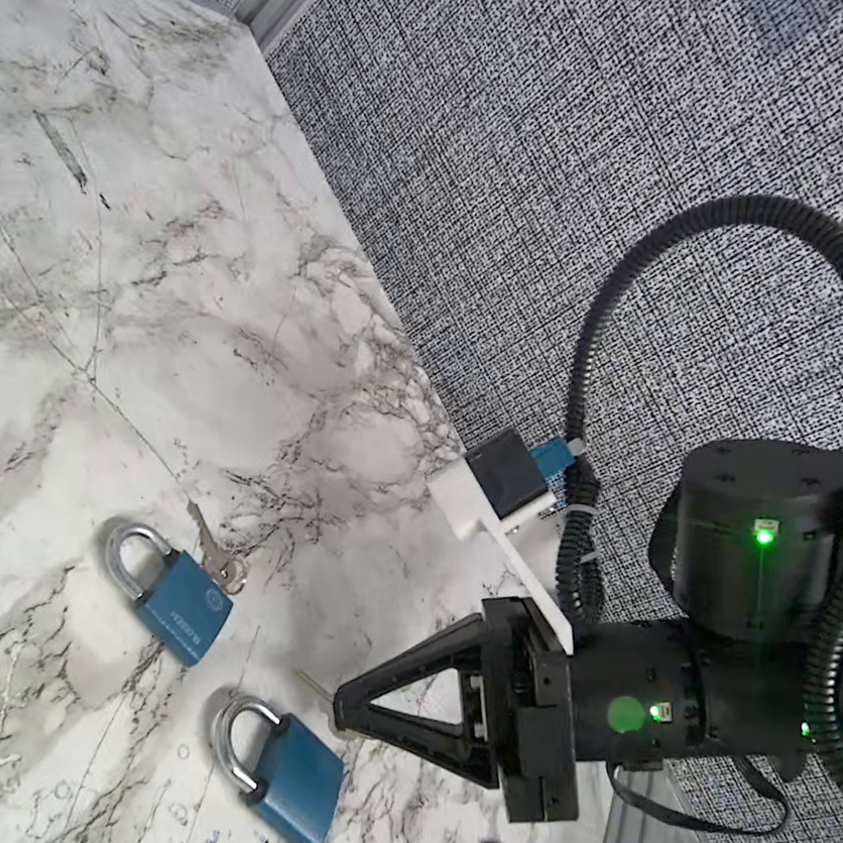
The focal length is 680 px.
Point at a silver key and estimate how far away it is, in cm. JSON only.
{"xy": [226, 567], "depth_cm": 34.0}
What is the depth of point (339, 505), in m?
0.435
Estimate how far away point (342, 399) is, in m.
0.487
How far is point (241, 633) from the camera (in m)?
0.334
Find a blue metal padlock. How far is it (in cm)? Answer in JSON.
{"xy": [292, 790], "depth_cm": 30.1}
